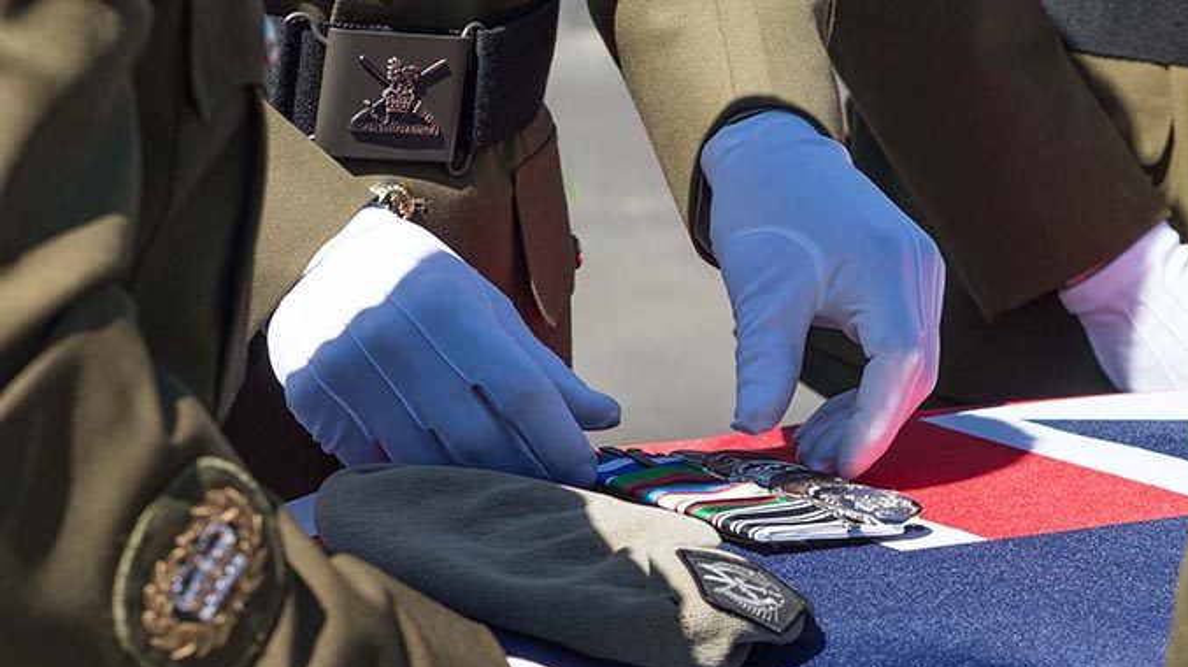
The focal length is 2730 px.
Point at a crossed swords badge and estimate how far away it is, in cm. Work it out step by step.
Position in the image: (399, 99)
Endpoints: (369, 132), (439, 60)
Span in the image = √((439 − 369)² + (132 − 60)²) = 100 px
Actual span ≈ 4.8 cm
Depth = focal length × actual span / span in the image = 2730 × 4.8 / 100 = 131.0 cm
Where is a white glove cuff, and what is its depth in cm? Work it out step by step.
Position in the image: (1123, 274)
Endpoints: (1071, 313), (1178, 234)
Span in the image = √((1178 − 1071)² + (313 − 234)²) = 133 px
Actual span ≈ 7.4 cm
Depth = focal length × actual span / span in the image = 2730 × 7.4 / 133 = 151.9 cm
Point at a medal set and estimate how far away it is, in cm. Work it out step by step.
Position in the image: (757, 497)
Endpoints: (599, 469), (911, 518)
Span in the image = √((911 − 599)² + (518 − 469)²) = 316 px
Actual span ≈ 13.9 cm
Depth = focal length × actual span / span in the image = 2730 × 13.9 / 316 = 120.1 cm
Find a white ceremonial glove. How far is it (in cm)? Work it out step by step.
Position in the image: (822, 279)
Endpoints: (762, 114), (878, 455)
Span in the image = √((878 − 762)² + (455 − 114)²) = 360 px
Actual span ≈ 17.1 cm
Depth = focal length × actual span / span in the image = 2730 × 17.1 / 360 = 129.7 cm
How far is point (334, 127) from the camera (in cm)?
129.9
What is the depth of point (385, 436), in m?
1.207
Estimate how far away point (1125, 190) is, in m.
1.506
